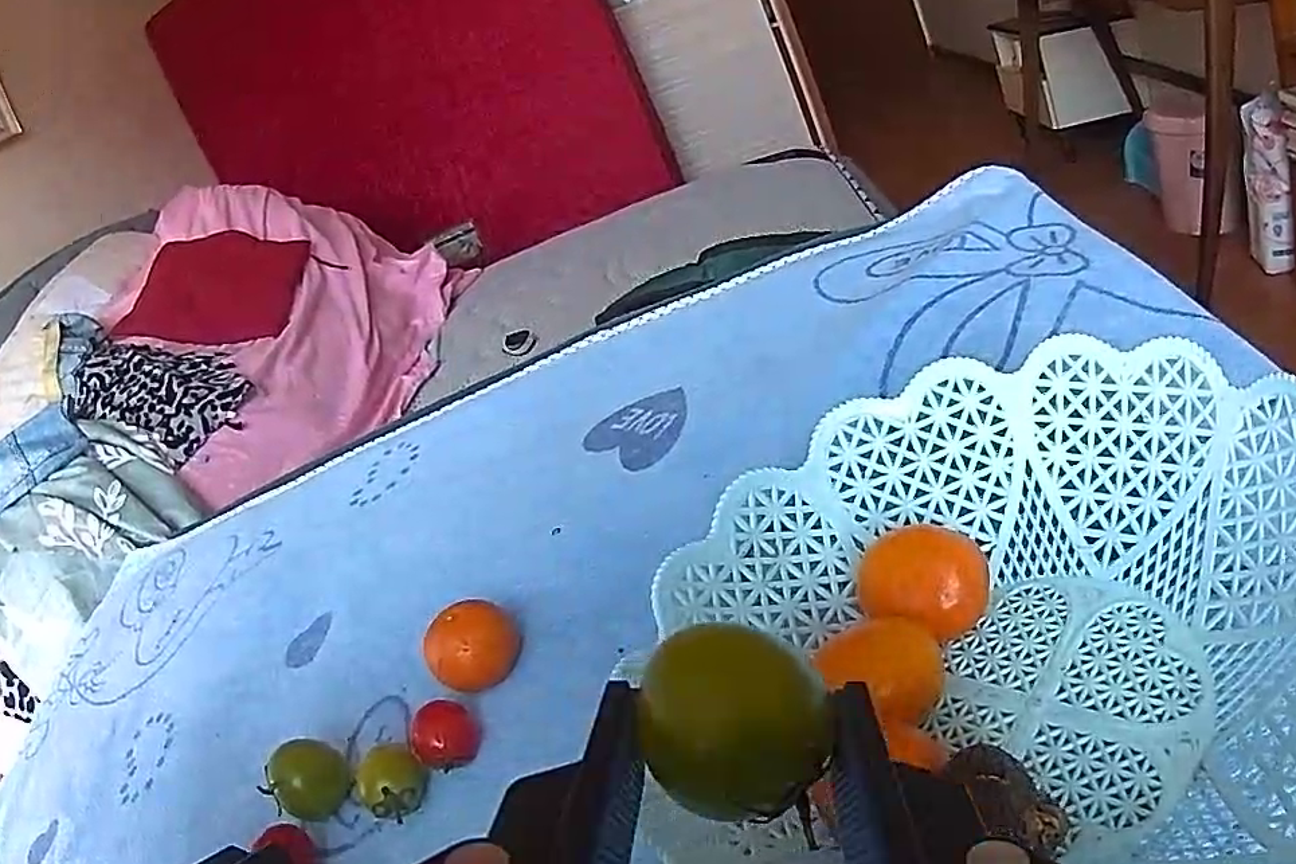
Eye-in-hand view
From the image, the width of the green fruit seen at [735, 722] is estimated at 2.6 cm.
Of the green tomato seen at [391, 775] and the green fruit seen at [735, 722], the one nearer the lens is the green fruit.
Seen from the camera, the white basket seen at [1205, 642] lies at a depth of 21.0 cm.
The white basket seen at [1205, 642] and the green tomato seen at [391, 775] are 28.1 cm apart.
